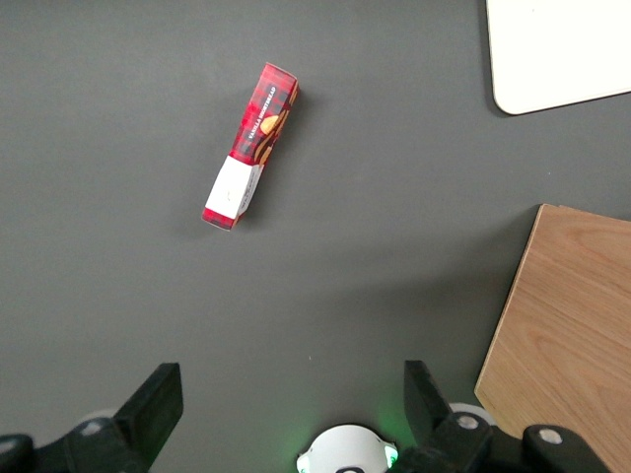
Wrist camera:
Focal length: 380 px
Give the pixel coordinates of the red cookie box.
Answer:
(x=249, y=146)
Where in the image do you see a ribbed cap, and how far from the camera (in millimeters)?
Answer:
This photo doesn't show any ribbed cap.
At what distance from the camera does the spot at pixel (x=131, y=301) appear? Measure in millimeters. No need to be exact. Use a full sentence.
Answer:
The scene depth at the spot at pixel (x=131, y=301) is 627 millimeters.
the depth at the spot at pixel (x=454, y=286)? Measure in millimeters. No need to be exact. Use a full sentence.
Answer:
The z-distance from the camera to the spot at pixel (x=454, y=286) is 635 millimeters.
